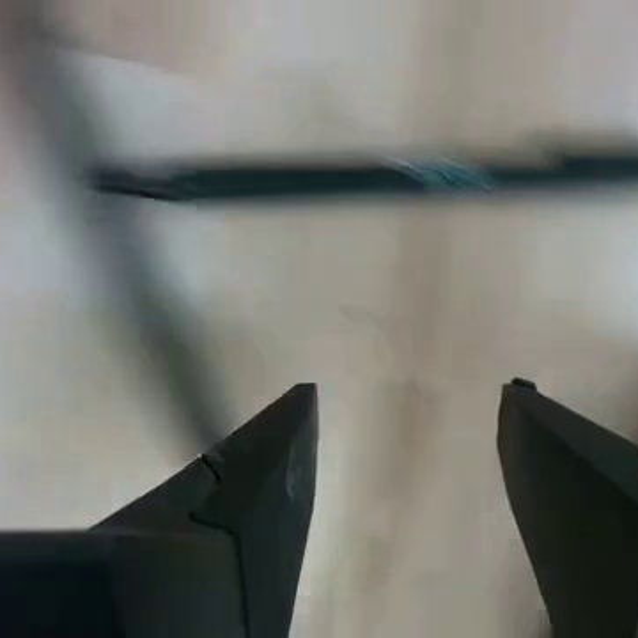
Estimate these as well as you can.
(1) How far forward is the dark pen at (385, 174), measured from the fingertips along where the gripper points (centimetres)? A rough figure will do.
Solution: 5 cm.
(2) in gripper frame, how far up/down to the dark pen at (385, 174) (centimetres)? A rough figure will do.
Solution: 4 cm up.
